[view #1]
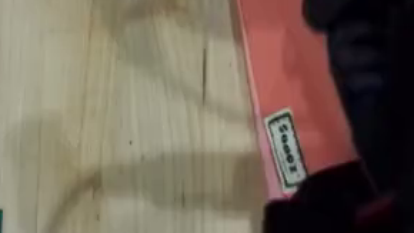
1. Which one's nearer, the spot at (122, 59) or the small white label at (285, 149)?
small white label at (285, 149)
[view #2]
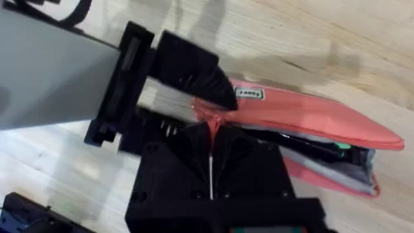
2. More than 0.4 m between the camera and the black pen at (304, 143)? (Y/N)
N.
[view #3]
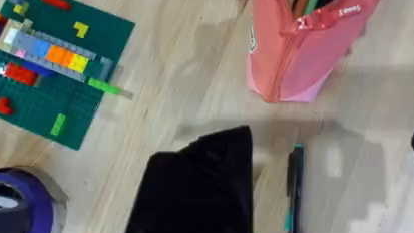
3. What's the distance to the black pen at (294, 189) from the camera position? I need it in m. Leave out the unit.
0.388
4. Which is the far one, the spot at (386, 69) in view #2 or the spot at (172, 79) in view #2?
spot at (386, 69) in view #2
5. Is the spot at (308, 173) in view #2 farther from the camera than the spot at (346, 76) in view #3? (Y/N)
N.
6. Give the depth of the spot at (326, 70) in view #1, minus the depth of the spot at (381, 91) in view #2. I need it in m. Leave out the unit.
-0.137
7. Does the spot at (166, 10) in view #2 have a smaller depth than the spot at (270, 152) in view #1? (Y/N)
N.
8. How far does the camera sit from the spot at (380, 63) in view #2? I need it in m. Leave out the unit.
0.304
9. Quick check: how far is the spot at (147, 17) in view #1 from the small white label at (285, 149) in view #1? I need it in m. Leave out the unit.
0.142
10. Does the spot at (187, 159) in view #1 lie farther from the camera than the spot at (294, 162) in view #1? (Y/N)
Y.
